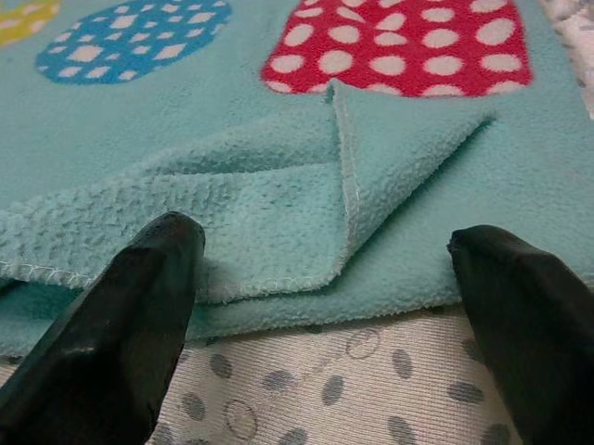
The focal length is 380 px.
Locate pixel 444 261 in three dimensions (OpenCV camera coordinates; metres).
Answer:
(0.043, 0.013, 0.111)

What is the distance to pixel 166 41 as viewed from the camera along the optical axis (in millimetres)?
250

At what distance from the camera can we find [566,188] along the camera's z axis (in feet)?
0.413

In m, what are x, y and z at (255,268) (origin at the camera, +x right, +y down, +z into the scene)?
(-0.013, 0.015, 0.113)

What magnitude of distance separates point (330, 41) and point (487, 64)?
8.7 centimetres

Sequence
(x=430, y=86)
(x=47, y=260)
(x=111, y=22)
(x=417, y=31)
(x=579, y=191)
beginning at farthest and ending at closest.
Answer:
(x=111, y=22), (x=417, y=31), (x=430, y=86), (x=579, y=191), (x=47, y=260)

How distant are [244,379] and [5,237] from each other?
7.1 cm

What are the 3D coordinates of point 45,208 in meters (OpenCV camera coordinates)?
(-0.068, -0.003, 0.099)

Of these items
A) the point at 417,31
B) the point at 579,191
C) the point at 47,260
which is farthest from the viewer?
the point at 417,31

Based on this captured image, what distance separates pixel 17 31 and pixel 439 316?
14.33 inches

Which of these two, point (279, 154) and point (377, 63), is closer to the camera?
point (279, 154)

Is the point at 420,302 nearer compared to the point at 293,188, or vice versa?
the point at 420,302

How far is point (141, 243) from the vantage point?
75mm

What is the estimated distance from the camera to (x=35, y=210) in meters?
0.098

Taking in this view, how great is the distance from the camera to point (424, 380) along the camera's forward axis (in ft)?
0.328

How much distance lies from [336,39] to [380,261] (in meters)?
0.163

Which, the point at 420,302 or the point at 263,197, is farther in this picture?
the point at 263,197

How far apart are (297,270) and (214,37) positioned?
19.5cm

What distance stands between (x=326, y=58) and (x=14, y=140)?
0.555 feet

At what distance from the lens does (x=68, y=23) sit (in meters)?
0.293

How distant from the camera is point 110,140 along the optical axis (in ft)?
0.589

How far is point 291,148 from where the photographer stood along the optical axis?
14.0 cm

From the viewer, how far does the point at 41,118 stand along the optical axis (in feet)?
0.666
